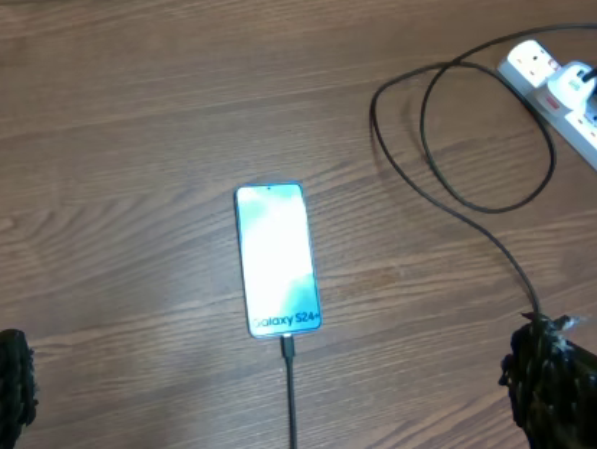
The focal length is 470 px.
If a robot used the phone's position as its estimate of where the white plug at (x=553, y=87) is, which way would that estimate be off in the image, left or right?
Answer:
left
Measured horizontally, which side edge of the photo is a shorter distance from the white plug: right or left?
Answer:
right
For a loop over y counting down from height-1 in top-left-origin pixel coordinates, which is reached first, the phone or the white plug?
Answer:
the phone
